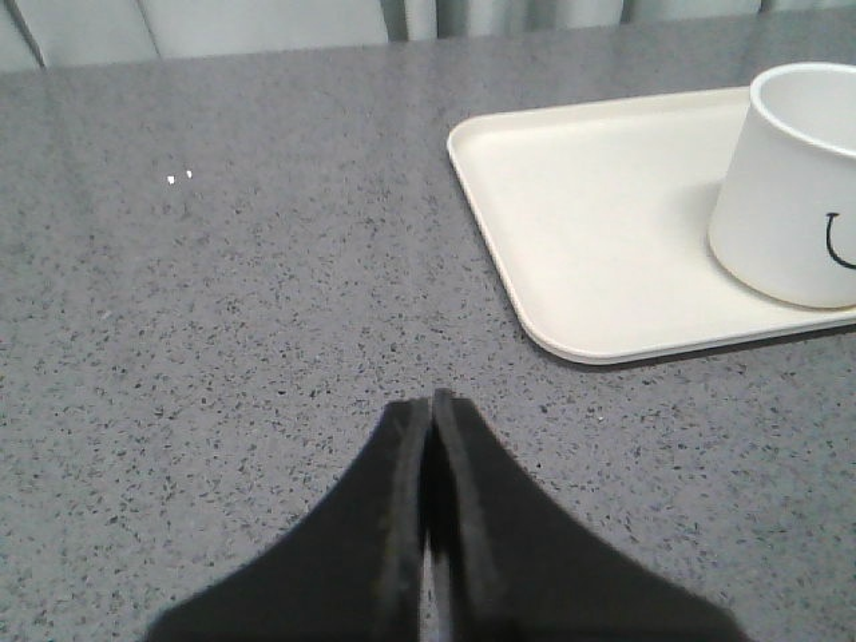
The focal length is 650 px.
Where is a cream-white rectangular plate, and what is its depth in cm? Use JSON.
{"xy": [593, 197], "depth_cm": 39.6}
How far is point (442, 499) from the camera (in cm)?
9.7
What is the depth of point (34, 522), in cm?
24.6
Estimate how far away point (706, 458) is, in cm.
26.6
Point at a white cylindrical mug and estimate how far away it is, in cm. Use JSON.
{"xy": [783, 220], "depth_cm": 30.0}
